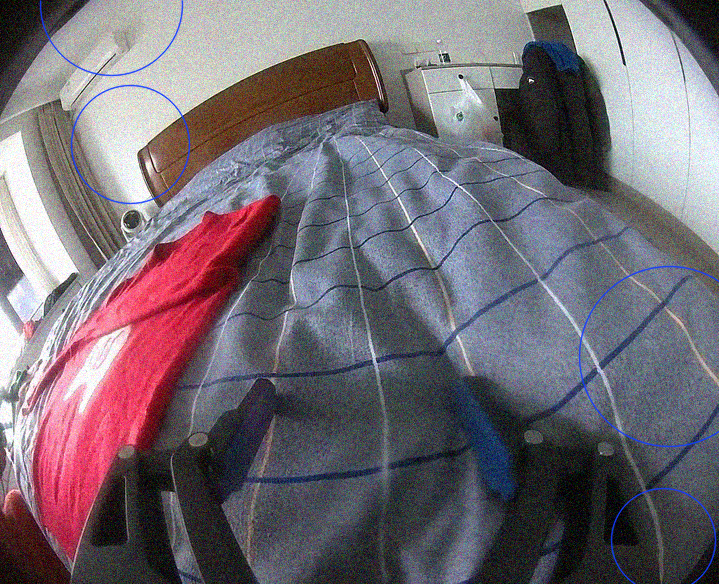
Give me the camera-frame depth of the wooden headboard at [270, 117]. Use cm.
It's about 132.1 cm away.

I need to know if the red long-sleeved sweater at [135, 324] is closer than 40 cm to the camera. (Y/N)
Y

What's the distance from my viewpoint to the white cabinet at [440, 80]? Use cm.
Roughly 101.9 cm from the viewpoint.

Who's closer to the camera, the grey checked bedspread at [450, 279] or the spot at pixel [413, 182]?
The grey checked bedspread at [450, 279] sits closer.

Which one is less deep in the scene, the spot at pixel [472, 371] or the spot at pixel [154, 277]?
The spot at pixel [472, 371].

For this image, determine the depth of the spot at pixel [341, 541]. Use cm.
Close to 6.7 cm.

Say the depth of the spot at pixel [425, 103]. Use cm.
Close to 118.4 cm.

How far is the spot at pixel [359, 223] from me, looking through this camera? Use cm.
It's about 22.0 cm away.

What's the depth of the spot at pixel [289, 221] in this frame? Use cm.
Roughly 27.9 cm from the viewpoint.

